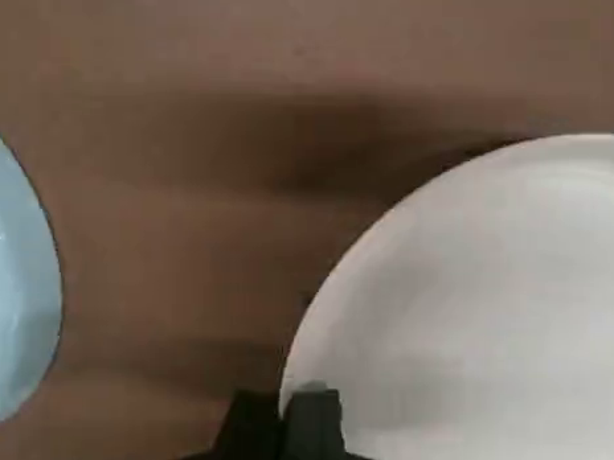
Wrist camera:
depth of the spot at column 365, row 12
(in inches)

6.4

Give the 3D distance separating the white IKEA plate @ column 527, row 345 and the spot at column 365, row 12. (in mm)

121

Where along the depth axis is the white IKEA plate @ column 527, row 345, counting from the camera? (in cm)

17.0

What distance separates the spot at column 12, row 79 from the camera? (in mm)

174

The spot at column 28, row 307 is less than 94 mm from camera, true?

nope

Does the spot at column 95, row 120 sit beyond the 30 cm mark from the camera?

nope

